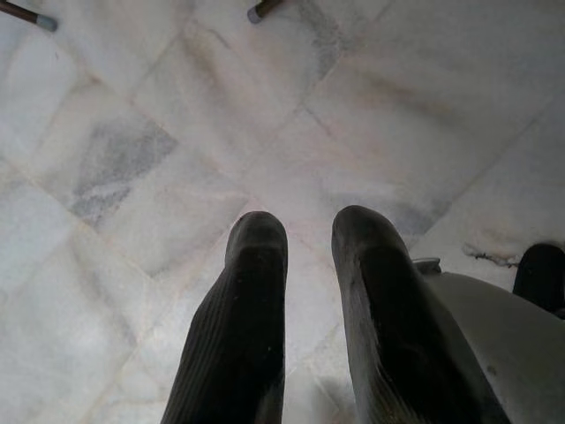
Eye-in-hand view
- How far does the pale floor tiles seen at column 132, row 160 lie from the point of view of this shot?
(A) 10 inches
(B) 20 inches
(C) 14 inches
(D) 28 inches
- D
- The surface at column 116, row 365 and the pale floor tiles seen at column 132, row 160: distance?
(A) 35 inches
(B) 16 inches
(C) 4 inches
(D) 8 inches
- B
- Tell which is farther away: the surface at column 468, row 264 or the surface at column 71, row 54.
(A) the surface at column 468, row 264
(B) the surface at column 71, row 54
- B
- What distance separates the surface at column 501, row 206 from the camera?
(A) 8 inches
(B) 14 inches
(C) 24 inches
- C
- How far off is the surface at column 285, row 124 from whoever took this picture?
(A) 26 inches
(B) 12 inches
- A
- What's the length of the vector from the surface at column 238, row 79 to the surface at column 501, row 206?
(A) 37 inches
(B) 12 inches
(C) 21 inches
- C
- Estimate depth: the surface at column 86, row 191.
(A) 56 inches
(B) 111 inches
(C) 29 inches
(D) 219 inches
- C
